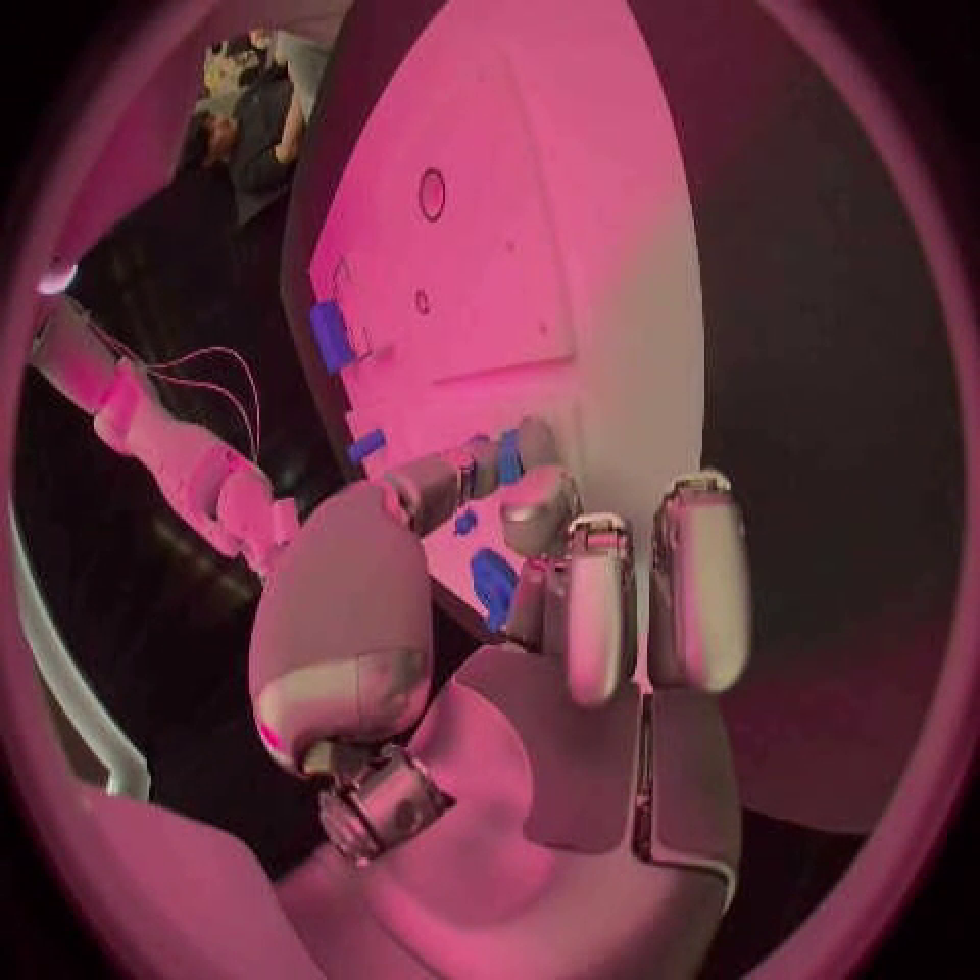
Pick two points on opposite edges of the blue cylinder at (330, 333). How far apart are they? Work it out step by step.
Real span ≈ 6.4 cm
Edges: (320, 303), (342, 369)
Apparent span = √((342 − 320)² + (369 − 303)²) = 70 px
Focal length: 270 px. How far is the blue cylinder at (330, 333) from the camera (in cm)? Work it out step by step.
Distance from the camera = focal length × real span ÷ apparent span = 270 × 6.4 ÷ 70 = 24.7 cm
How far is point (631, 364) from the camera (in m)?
0.094
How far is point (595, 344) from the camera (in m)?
0.101
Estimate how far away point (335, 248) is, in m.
0.203
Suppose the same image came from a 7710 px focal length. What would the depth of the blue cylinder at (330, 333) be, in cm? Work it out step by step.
Distance from the camera = focal length × real span ÷ apparent span = 7710 × 6.4 ÷ 70 = 704.9 cm
